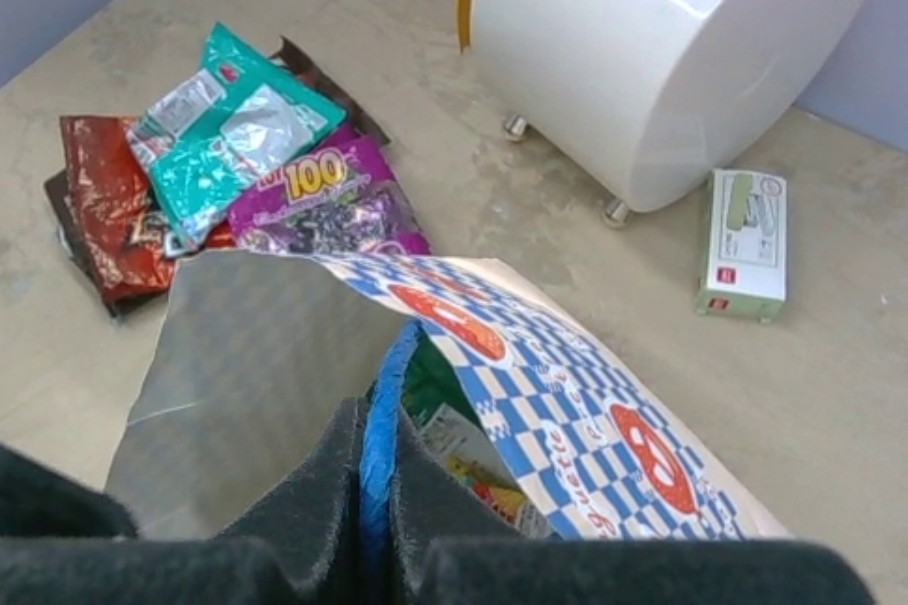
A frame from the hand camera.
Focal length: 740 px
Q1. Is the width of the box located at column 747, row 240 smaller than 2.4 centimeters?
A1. No.

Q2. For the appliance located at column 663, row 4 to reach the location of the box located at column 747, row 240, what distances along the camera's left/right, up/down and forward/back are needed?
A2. 11.3 centimeters to the right; 11.9 centimeters down; 12.8 centimeters forward.

